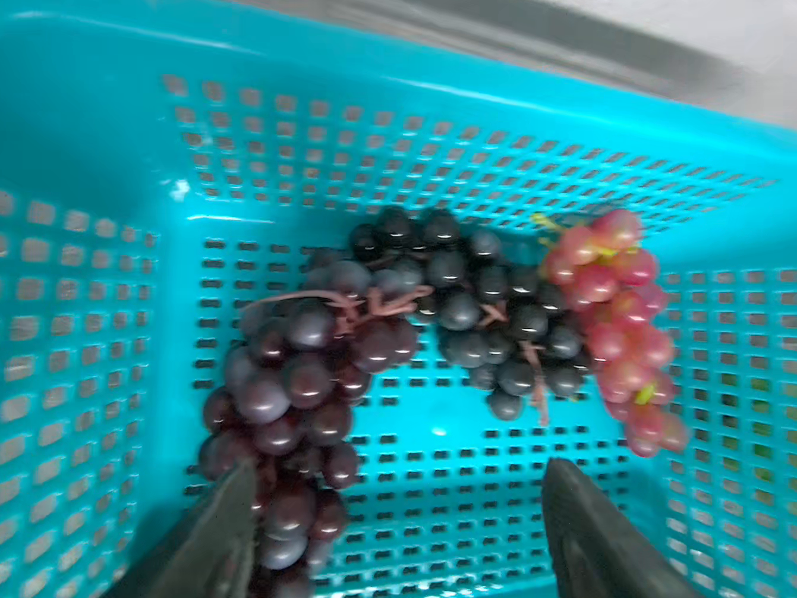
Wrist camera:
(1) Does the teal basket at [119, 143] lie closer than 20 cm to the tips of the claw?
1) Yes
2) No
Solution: 1
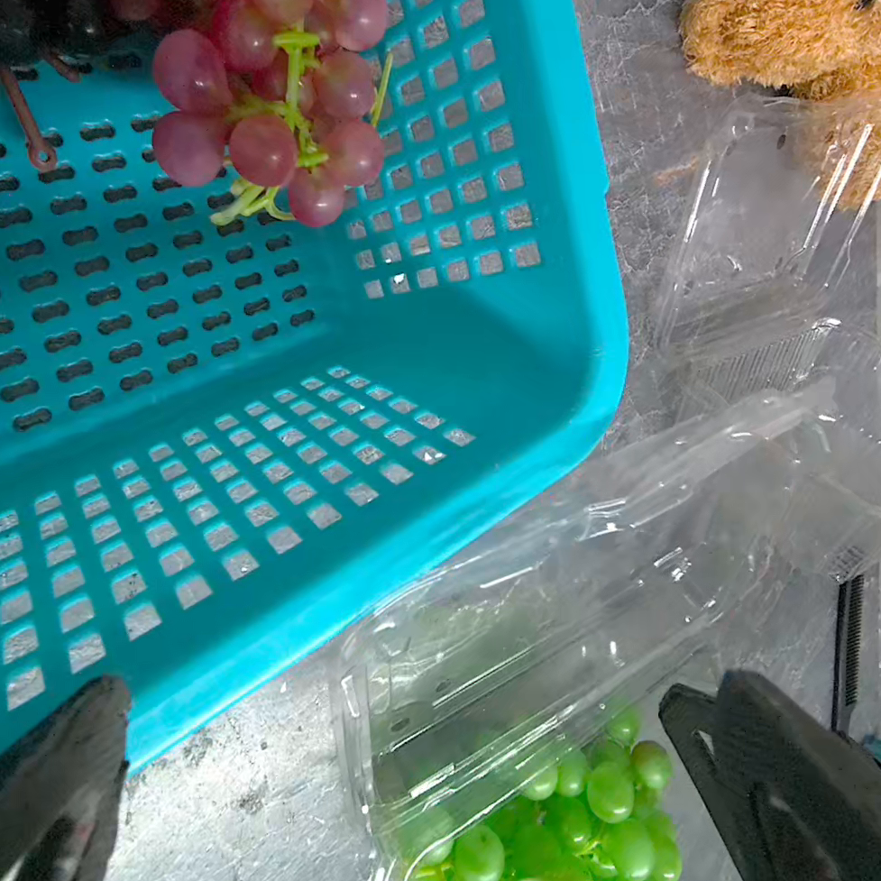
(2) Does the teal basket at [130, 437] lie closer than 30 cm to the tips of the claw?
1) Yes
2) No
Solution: 1
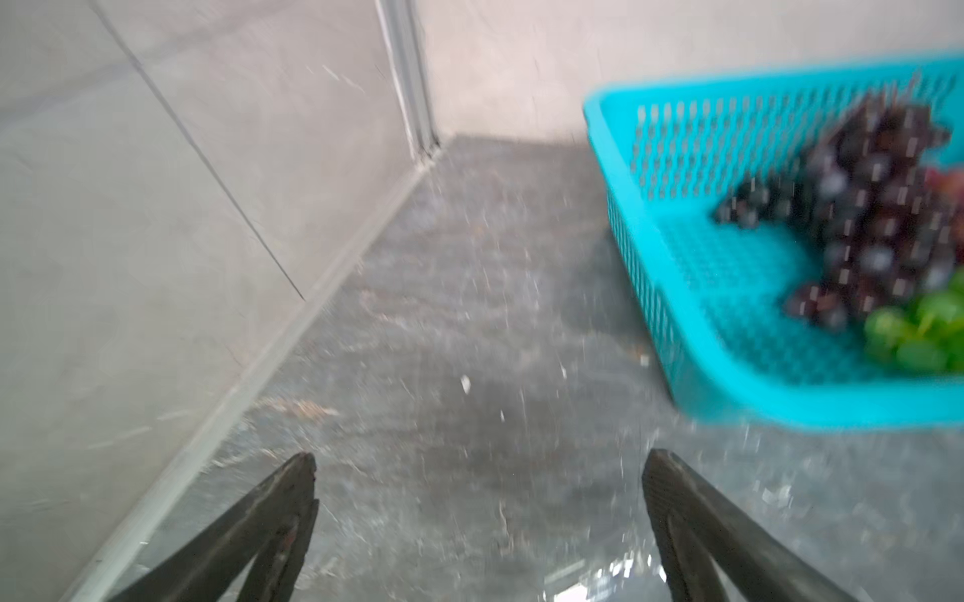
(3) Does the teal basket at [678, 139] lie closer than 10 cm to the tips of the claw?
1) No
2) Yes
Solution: 1
